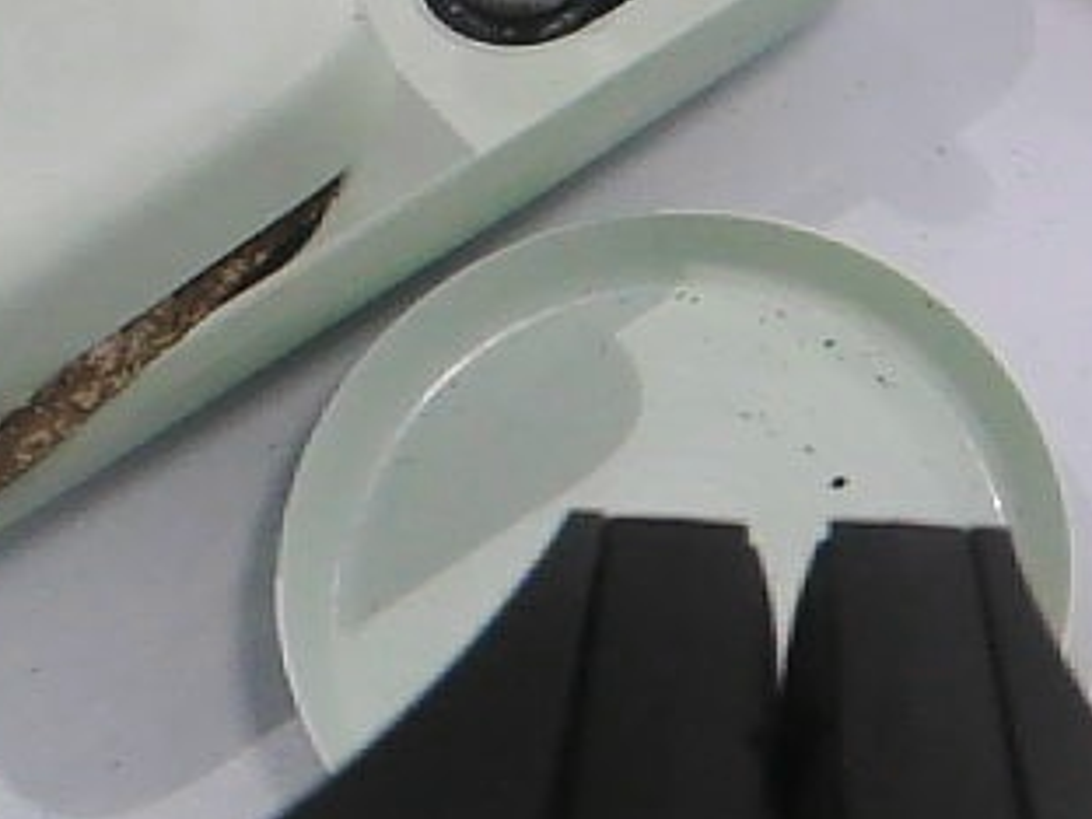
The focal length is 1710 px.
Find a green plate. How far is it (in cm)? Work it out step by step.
Position in the image: (687, 369)
Edges: (280, 531), (1008, 374)
Size in pixels = √((1008 − 280)² + (531 − 374)²) = 745 px
True size ≈ 18.1 cm
Depth = focal length × true size / size in pixels = 1710 × 18.1 / 745 = 41.5 cm
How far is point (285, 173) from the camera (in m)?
0.371
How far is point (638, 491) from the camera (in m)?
0.427
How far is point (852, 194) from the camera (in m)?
0.488
